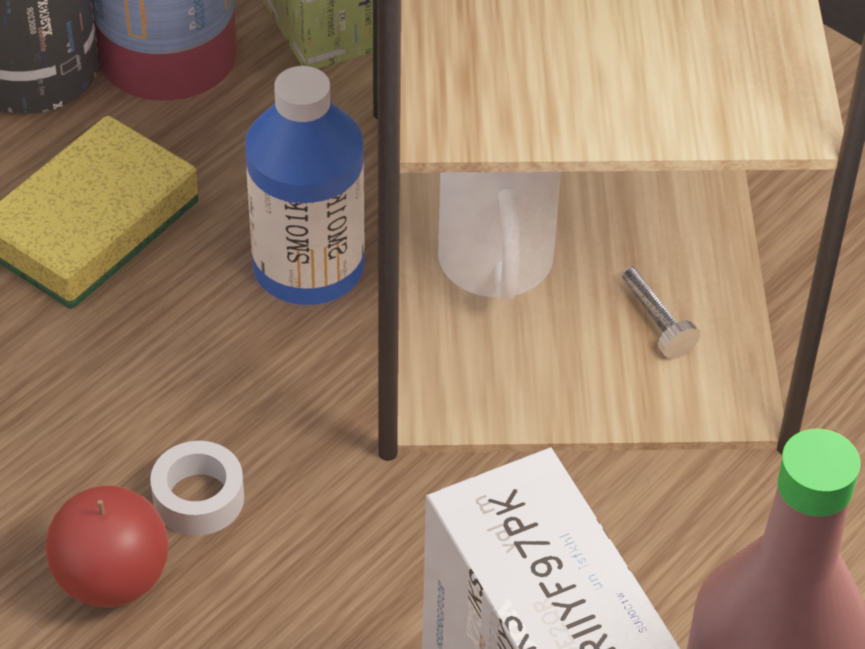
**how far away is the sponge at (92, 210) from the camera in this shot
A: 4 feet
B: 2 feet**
A: 4 feet

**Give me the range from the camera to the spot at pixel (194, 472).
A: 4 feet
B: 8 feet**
A: 4 feet

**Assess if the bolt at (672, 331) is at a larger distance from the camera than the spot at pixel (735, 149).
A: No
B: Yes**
B: Yes

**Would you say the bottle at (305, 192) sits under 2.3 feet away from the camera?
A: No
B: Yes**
A: No

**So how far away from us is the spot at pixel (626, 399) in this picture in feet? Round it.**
4 feet

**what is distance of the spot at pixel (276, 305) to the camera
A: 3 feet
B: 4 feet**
B: 4 feet

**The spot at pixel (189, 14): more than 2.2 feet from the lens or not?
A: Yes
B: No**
A: Yes

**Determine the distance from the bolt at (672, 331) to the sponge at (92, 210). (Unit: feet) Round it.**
1 foot

